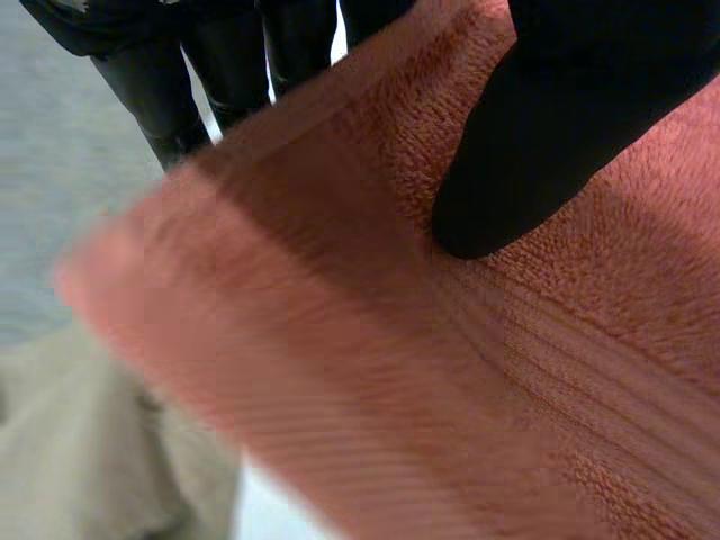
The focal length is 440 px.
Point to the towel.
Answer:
(393, 372)

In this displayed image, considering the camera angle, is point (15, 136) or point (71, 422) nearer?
point (71, 422)

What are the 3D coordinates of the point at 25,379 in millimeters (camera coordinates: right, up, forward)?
(-271, -86, 354)

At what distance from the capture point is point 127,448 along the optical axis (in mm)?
222

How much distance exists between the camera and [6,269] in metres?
0.568

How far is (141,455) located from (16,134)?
1.677ft

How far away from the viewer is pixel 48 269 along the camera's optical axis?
1.950 ft

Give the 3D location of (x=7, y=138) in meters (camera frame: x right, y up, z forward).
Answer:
(-0.430, 0.164, 0.532)

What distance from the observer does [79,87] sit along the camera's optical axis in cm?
55.8

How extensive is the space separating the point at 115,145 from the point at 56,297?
0.742 feet

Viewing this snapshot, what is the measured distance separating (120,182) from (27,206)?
0.114 metres

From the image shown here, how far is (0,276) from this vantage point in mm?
567

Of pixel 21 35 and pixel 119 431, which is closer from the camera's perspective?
pixel 119 431

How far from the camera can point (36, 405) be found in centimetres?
22.1

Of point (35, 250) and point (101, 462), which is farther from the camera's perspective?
point (35, 250)

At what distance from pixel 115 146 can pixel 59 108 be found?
0.074m

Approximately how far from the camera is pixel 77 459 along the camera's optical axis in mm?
204

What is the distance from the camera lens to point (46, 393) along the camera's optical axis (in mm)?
228
